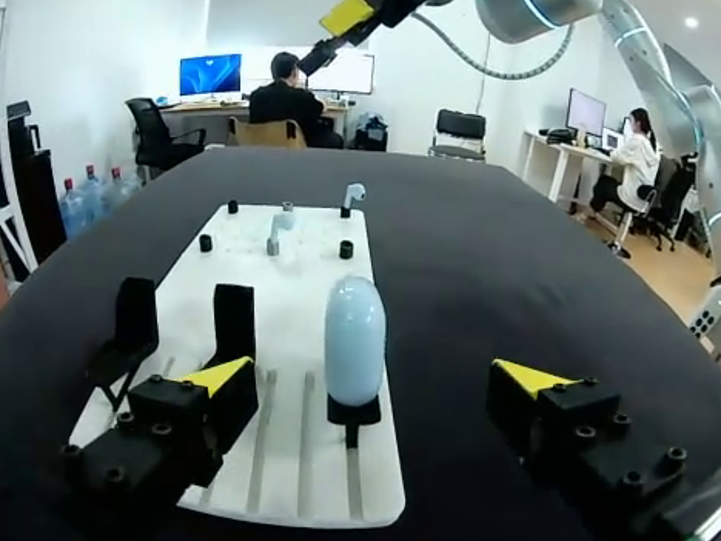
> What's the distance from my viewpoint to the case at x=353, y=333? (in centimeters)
Somewhere near 11.0 centimeters.
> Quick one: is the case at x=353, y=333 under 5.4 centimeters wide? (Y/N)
Y
